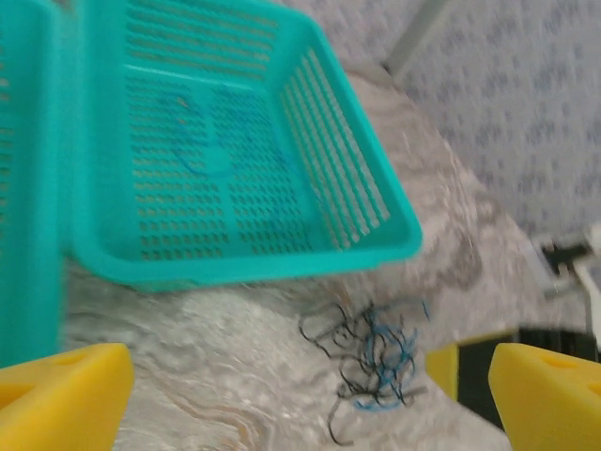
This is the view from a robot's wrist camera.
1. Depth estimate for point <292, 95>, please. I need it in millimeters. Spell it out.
four hundred sixty-seven millimetres
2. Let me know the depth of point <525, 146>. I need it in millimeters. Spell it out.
six hundred thirty-seven millimetres
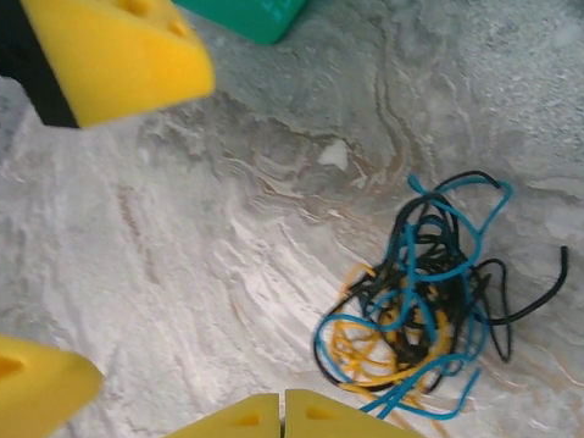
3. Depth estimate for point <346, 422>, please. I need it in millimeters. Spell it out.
seventy-five millimetres
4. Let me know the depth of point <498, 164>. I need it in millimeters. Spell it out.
two hundred twenty-five millimetres
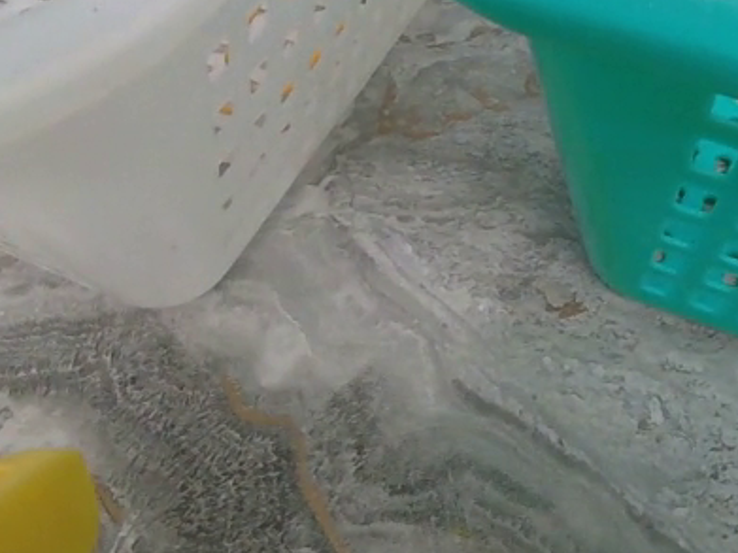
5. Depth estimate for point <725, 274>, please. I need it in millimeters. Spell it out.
one hundred thirty-four millimetres
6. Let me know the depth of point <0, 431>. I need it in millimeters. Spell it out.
one hundred seventy millimetres
